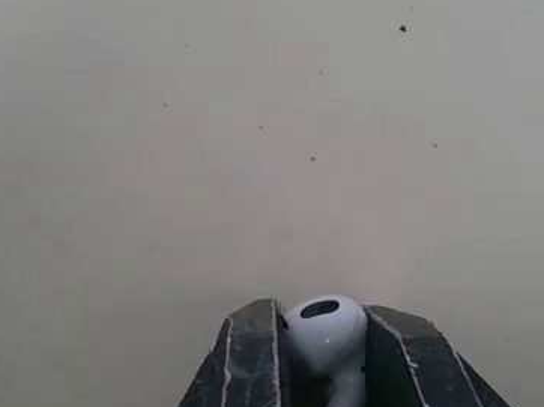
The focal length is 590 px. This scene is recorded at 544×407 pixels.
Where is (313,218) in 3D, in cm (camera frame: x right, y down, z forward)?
(0.8, 0.3, 11.6)

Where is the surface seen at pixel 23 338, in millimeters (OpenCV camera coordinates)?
(-43, 24, 102)

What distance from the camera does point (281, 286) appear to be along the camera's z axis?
11.0 cm

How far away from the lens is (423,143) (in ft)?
0.412

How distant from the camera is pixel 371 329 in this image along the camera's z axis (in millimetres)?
88

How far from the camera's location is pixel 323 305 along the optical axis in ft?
0.304

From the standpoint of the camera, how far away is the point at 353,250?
0.372ft

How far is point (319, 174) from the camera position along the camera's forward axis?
4.77 inches

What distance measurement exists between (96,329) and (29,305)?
1.3 cm

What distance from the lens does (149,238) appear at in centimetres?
11.3

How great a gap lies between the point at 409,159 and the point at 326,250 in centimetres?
2.7

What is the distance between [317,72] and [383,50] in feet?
0.057

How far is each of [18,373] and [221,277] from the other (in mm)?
39

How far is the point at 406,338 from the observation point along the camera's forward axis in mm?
77

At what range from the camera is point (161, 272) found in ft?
0.360

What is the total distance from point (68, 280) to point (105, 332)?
13mm

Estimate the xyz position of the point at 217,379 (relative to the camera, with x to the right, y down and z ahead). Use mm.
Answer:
(-7, 21, 70)
